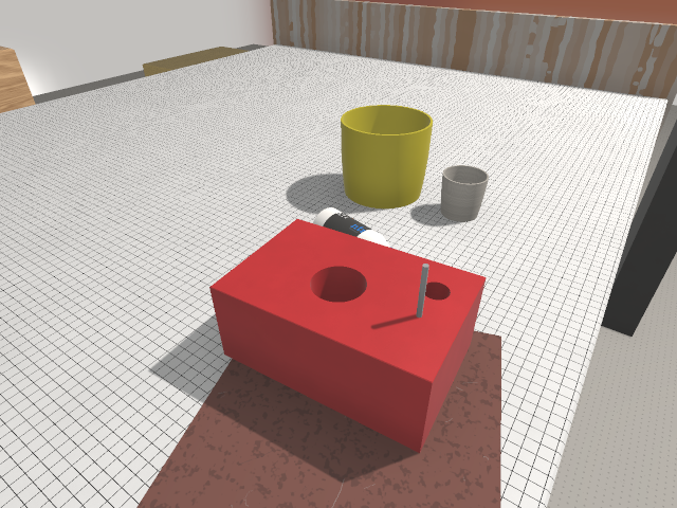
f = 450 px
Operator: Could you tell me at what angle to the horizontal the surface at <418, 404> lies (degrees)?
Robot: 90°
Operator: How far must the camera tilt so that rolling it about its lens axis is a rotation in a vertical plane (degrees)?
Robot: 35°
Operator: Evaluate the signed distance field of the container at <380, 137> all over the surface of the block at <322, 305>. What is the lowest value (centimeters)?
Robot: 16.3 cm
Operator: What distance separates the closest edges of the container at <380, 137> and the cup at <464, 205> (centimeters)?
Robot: 2.8 cm
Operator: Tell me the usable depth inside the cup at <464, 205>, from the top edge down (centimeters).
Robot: 4.7 cm
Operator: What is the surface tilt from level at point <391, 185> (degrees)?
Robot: 86°
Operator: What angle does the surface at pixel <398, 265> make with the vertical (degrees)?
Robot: 90°
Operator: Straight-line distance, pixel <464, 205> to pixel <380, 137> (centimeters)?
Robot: 12.7 cm
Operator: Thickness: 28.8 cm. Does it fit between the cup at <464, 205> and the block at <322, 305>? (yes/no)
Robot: no
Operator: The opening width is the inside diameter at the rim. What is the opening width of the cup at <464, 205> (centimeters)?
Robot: 4.9 cm
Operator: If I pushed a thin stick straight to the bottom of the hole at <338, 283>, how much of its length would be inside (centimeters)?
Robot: 2.8 cm
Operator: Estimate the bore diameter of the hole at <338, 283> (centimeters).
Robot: 4.2 cm
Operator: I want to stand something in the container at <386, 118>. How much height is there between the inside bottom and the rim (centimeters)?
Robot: 9.4 cm
